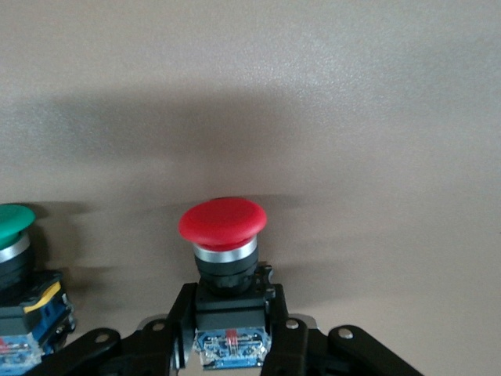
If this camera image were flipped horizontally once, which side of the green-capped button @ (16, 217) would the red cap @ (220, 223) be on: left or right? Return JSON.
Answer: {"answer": "left"}
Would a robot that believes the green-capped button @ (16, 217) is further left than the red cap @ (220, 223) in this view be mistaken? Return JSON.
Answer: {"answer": "no"}
